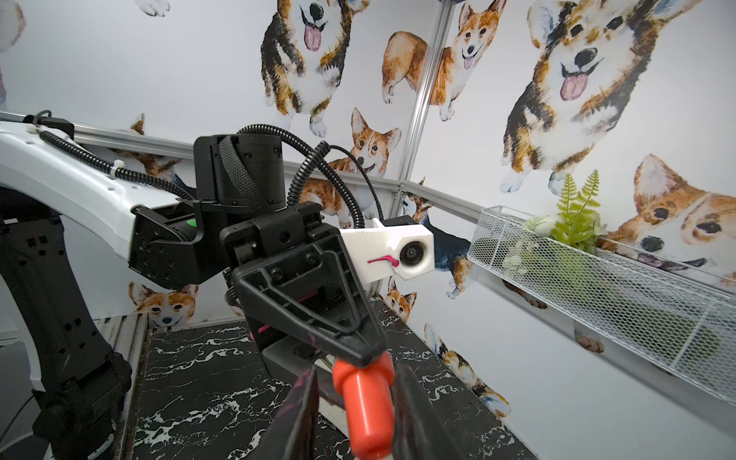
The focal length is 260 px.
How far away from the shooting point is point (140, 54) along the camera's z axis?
1.554 feet

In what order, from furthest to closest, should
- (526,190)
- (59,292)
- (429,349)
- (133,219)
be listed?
(429,349) → (526,190) → (59,292) → (133,219)

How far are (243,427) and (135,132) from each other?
566mm

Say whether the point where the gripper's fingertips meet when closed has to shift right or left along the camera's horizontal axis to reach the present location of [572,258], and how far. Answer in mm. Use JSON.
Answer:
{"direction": "right", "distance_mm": 348}

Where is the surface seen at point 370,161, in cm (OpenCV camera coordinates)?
(4.1, -20.4, 79.0)

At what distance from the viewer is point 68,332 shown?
1.045 ft

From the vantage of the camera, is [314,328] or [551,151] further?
[551,151]

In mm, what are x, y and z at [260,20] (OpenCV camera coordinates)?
(-203, -417, 539)

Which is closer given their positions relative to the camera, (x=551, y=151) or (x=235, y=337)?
(x=551, y=151)

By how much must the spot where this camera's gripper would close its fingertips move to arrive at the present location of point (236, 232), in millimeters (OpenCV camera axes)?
(-68, -51, 49)

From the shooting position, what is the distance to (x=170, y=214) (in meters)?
0.23

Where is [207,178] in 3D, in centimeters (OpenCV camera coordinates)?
(-12.6, -4.3, 21.6)

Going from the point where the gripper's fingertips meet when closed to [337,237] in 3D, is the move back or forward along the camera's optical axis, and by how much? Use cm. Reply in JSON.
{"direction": "forward", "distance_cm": 5.8}

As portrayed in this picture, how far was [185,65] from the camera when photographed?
508 mm

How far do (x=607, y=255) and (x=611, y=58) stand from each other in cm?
33.6

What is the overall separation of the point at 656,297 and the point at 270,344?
50.2cm

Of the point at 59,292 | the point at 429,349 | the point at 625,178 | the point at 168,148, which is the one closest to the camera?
the point at 59,292

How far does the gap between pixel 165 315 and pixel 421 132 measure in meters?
0.87

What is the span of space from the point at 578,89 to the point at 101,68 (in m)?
0.90

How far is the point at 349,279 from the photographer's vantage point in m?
0.14

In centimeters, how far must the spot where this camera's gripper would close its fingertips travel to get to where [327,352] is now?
1.7

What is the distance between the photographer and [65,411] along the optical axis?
12.78 inches

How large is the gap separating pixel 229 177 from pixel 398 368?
0.574ft

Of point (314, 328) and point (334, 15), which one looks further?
point (334, 15)

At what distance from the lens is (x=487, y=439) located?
559mm

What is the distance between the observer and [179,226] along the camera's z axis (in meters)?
0.22

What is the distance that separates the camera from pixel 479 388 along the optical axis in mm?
696
